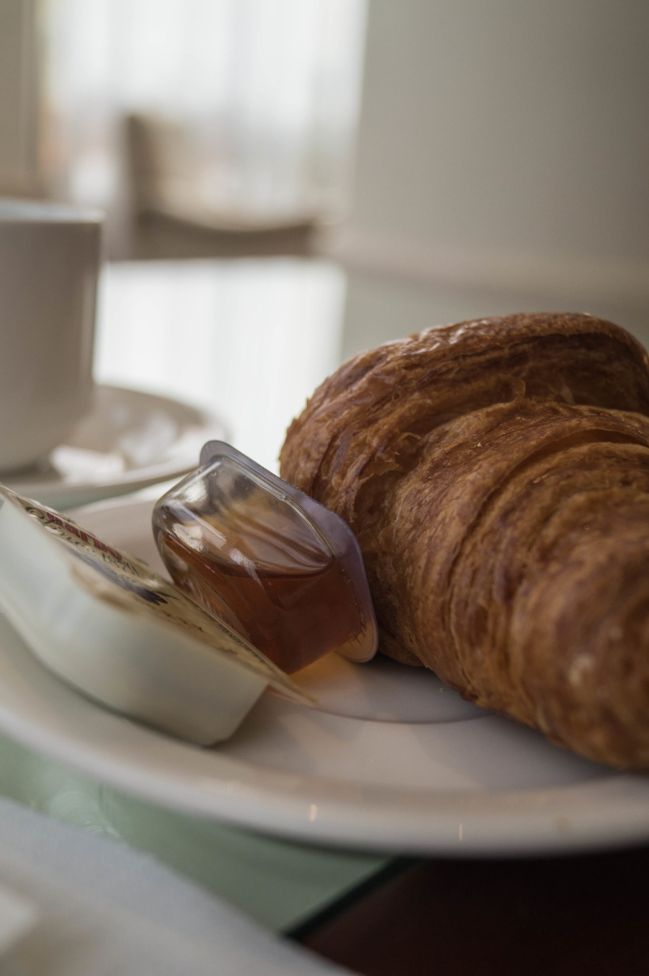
camera to the blurred chair distance pls
A rough figure will do.
11 feet
